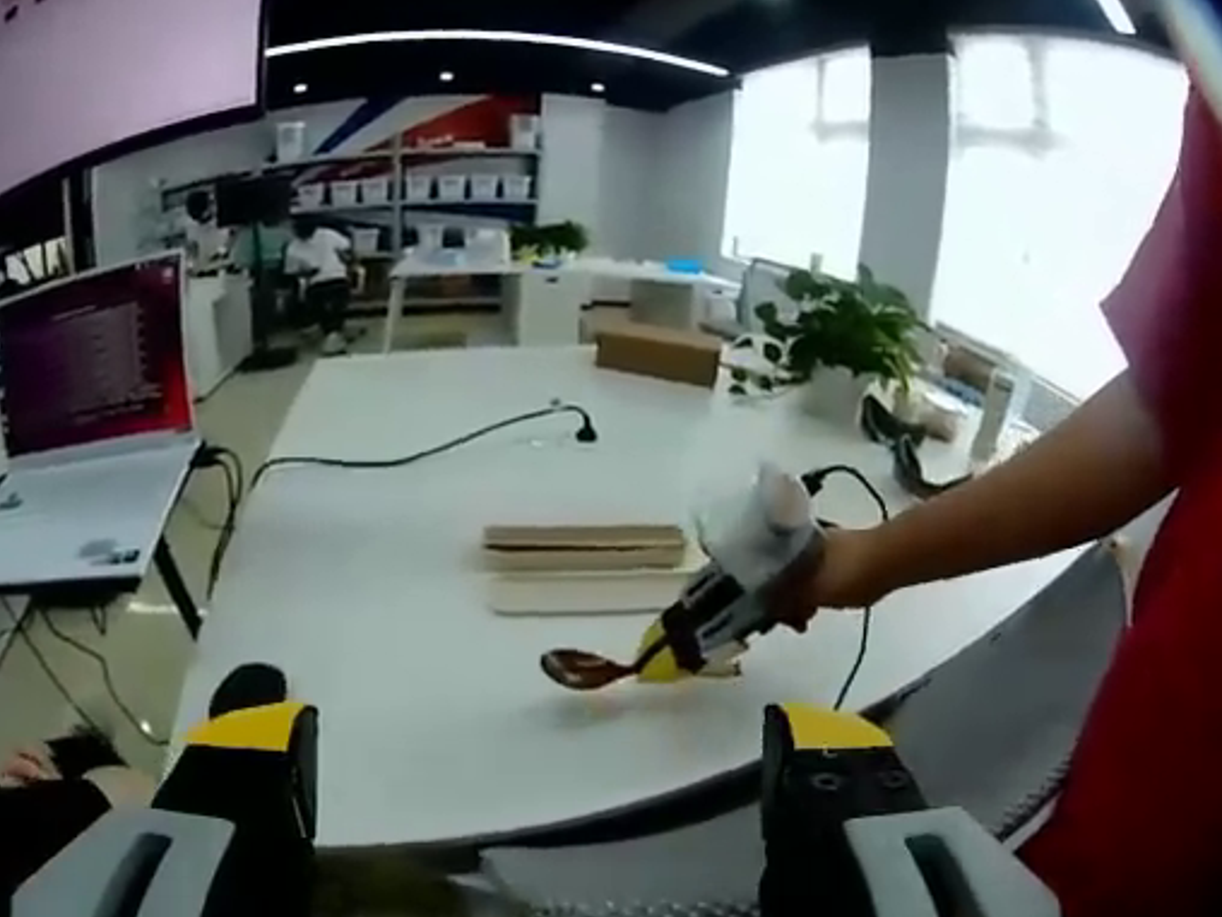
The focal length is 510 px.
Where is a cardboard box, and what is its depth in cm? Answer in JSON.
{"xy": [665, 352], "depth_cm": 116.5}
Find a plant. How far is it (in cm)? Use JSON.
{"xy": [857, 326], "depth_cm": 95.9}
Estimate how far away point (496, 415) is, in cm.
92.5
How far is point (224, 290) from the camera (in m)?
3.339
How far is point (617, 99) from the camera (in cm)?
492.1
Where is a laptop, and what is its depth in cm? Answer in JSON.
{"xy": [135, 412], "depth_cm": 46.6}
